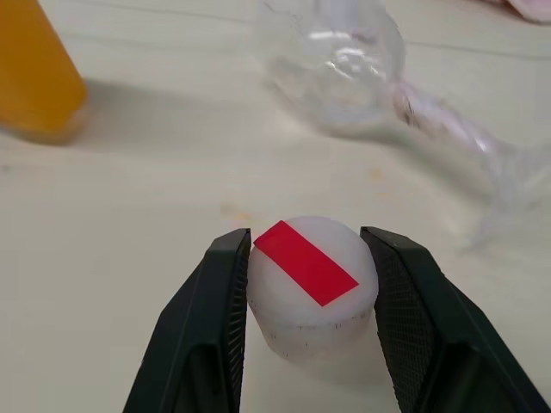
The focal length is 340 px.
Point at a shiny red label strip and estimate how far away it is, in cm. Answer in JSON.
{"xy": [312, 270], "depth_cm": 8.2}
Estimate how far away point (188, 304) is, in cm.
6.6
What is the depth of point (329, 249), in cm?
8.6
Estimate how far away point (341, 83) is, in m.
0.196
